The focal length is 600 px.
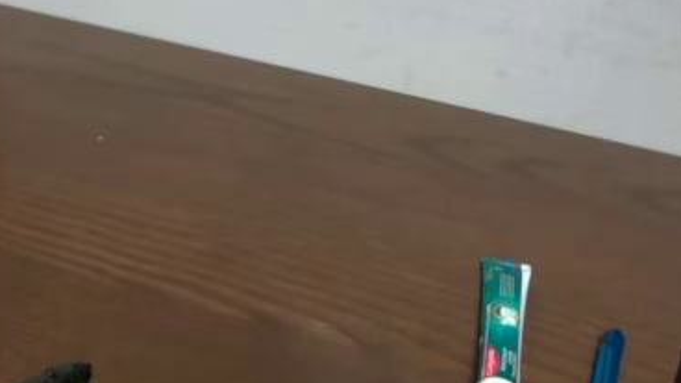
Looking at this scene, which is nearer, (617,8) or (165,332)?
(165,332)

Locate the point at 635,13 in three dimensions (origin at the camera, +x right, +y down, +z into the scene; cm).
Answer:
(26.9, -16.2, 52.7)

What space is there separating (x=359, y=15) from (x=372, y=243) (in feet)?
0.91

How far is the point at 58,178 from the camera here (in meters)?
0.42

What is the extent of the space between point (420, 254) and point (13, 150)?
0.30 meters

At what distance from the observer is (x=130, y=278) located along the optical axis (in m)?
0.35

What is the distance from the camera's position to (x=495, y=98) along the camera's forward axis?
0.60 meters

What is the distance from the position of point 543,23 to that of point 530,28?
13 millimetres

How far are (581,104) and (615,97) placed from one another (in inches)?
1.25

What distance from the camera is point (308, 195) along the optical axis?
444 millimetres

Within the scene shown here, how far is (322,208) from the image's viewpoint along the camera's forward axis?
432 mm

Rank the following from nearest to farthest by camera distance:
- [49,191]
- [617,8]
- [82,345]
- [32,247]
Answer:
1. [82,345]
2. [32,247]
3. [49,191]
4. [617,8]

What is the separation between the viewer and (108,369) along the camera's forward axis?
0.981 ft

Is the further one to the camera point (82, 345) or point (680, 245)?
point (680, 245)

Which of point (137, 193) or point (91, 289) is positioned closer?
point (91, 289)

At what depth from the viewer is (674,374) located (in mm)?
338

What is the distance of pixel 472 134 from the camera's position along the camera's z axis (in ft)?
1.85

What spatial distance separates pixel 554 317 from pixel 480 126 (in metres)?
0.26

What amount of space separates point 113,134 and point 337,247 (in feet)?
0.70

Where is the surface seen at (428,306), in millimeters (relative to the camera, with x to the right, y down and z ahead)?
(53, 69, 362)

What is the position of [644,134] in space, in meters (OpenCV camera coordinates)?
(0.305, -0.057, 0.583)

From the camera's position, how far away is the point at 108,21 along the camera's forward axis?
66.1 cm

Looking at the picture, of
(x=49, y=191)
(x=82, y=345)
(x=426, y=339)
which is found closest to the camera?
(x=82, y=345)
